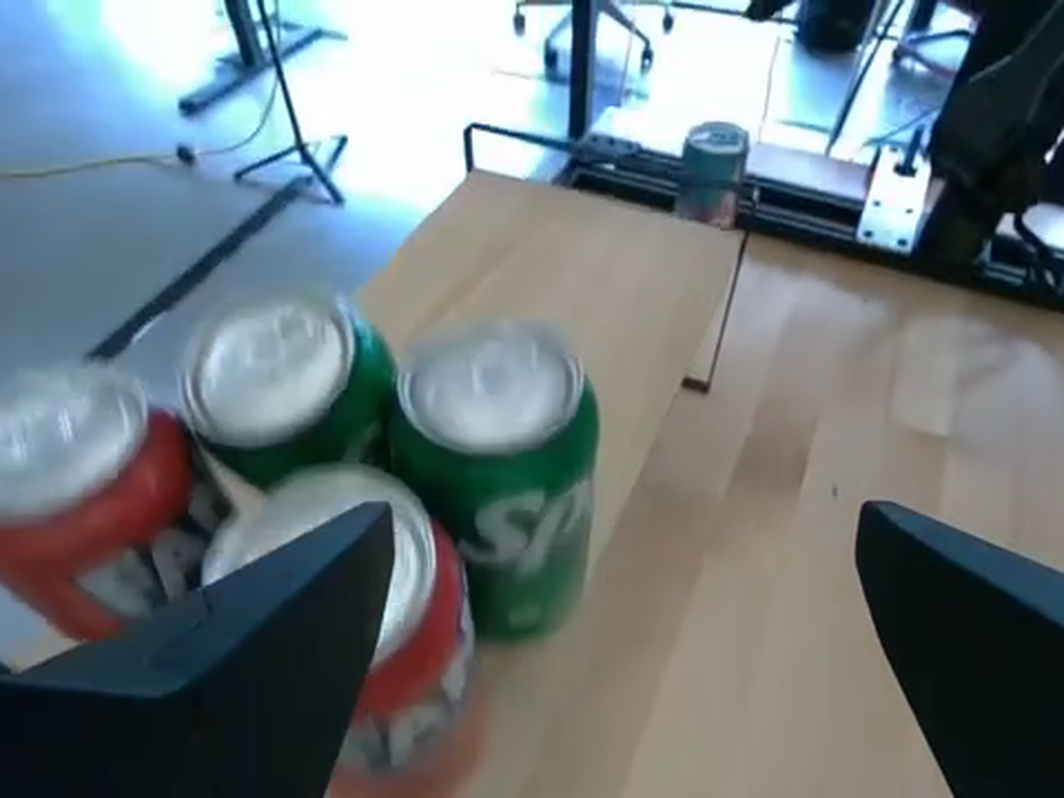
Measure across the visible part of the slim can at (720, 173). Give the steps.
True size ~ 4.6 cm
Opposite edges: (684, 166), (741, 177)
Size in pixels = sqrt((741 - 684)**2 + (177 - 166)**2) = 58 px
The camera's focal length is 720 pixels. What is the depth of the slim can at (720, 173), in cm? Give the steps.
Distance from the camera = focal length * true size / size in pixels = 720 * 4.6 / 58 = 57.1 cm
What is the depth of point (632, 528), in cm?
49.0
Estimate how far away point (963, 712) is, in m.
0.081
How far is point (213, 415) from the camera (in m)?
0.209
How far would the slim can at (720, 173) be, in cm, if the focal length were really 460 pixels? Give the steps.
Distance from the camera = focal length * true size / size in pixels = 460 * 4.6 / 58 = 36.5 cm
